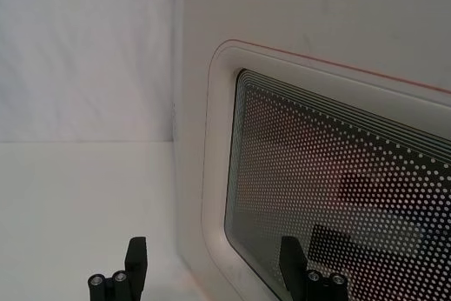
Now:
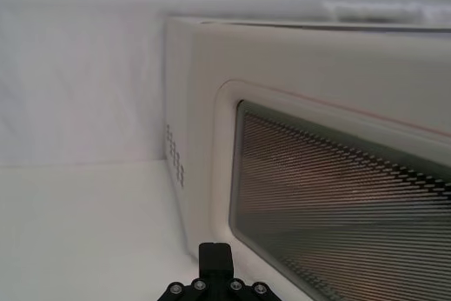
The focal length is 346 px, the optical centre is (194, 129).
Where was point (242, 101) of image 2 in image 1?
[243, 71]
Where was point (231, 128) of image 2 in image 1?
[229, 107]
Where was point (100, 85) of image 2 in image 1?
[100, 56]
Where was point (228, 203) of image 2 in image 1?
[224, 202]
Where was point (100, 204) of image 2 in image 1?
[92, 189]
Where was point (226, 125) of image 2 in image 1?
[223, 103]
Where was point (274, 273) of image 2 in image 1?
[274, 299]
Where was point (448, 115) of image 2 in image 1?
out of view
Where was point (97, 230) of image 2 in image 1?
[83, 219]
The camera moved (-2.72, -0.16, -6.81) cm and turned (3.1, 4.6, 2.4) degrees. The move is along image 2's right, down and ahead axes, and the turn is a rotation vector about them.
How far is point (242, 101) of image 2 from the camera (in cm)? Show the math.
Same point in image 1: (243, 71)
Lens distortion: small
Corrected for the turn = (243, 71) rotated by (-3.1, -4.6, -2.4) degrees = (213, 89)
Shift in x = 213 - 242 = -29 px
Pixels from centre = 213 - 194 = 19 px
Depth = (focal length * move right - pixels from centre * move ahead) / shift = (346 * (-2.72) - 19 * (-6.81)) / (-29) = (-941.12 - (-129.39)) / (-29) = -811.73 / (-29) = 28.0 cm
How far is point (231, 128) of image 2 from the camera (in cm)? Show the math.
Same point in image 1: (229, 107)
Lens distortion: small
Corrected for the turn = (229, 107) rotated by (-3.1, -4.6, -2.4) degrees = (201, 125)
Shift in x = 201 - 231 = -30 px
Pixels from centre = 201 - 194 = 7 px
Depth = (focal length * move right - pixels from centre * move ahead) / shift = (346 * (-2.72) - 7 * (-6.81)) / (-30) = (-941.12 - (-47.67)) / (-30) = -893.45 / (-30) = 29.8 cm
